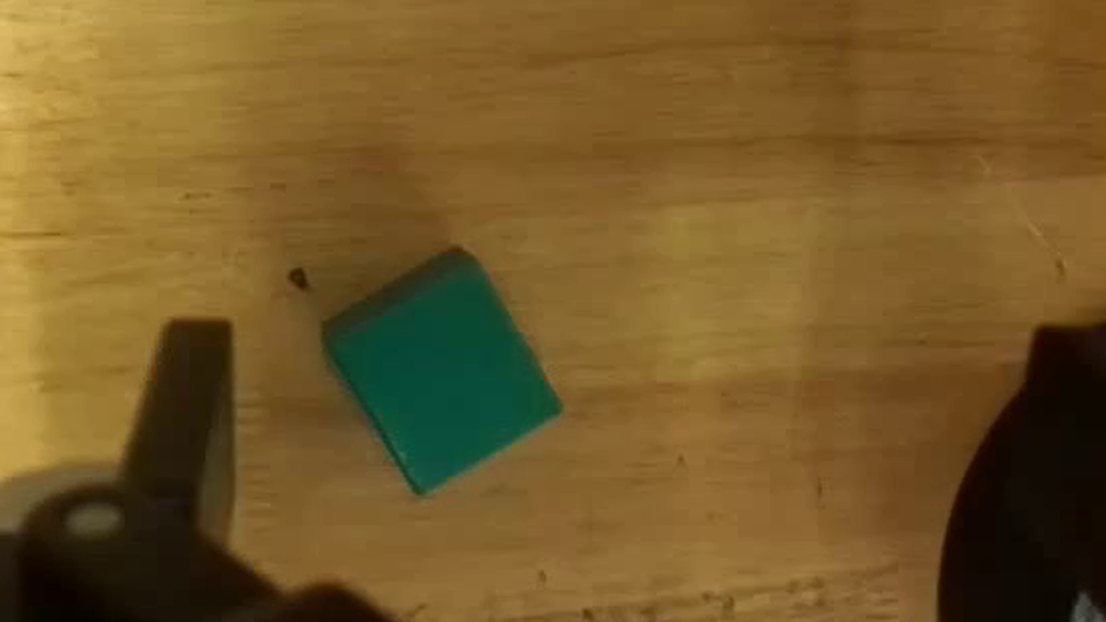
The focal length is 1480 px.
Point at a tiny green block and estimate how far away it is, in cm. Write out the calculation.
Location: (436, 365)
Opposite edges: (388, 284), (492, 454)
Apparent span = sqrt((492 - 388)**2 + (454 - 284)**2) = 199 px
True span ~ 3.7 cm
Depth = focal length * true span / apparent span = 1480 * 3.7 / 199 = 27.5 cm
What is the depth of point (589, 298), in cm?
29.8
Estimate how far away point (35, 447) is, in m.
0.292
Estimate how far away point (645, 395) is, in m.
0.301
